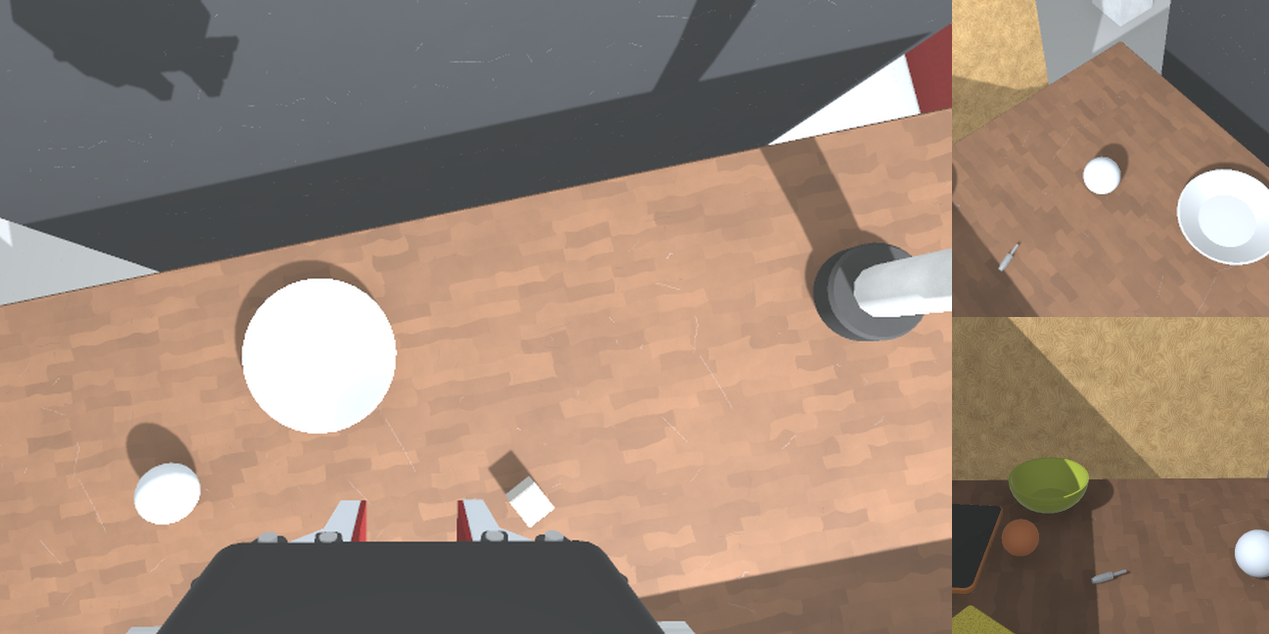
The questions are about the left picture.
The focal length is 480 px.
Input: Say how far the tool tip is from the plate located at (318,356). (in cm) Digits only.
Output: 32.8
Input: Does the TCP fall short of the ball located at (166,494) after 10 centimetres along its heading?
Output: yes
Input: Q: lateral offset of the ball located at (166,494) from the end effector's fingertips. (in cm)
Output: left 21.2
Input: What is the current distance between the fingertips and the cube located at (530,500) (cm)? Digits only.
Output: 30.3
